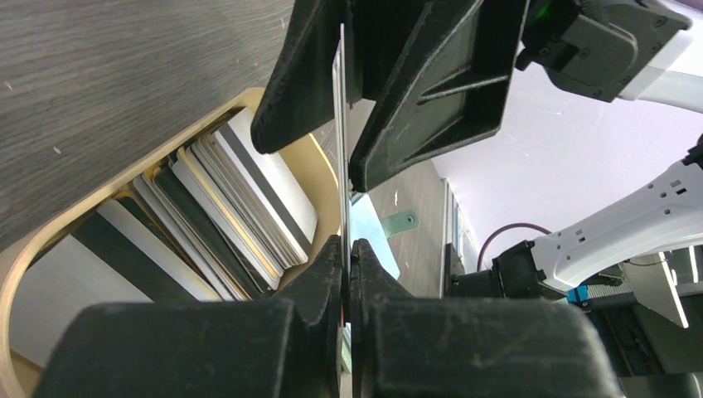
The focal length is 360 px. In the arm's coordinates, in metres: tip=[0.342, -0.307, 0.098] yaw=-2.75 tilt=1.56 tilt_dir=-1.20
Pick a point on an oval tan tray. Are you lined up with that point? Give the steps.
Oval tan tray: pixel (303, 155)
Going straight down, the gripper lands at: (238, 282)
Error right in the picture ≈ 0.016 m
Error up in the picture ≈ 0.093 m
Picture right, in the arm's axes = (cos(yaw), sin(yaw)) = (cos(-2.75), sin(-2.75)) = (-0.924, -0.382)
Picture up, in the arm's axes = (-sin(yaw), cos(yaw)) = (0.382, -0.924)
Move = error right * picture right + error up * picture up = 0.016 * (-0.924, -0.382) + 0.093 * (0.382, -0.924) = (0.021, -0.092) m
New position = tip + move = (0.342, -0.307) + (0.021, -0.092) = (0.363, -0.399) m
Distance to move = sqrt(0.021^2 + (-0.092)^2) = 0.094 m
Lined up (within 0.02 m)? 0.094 >= 0.02, so no
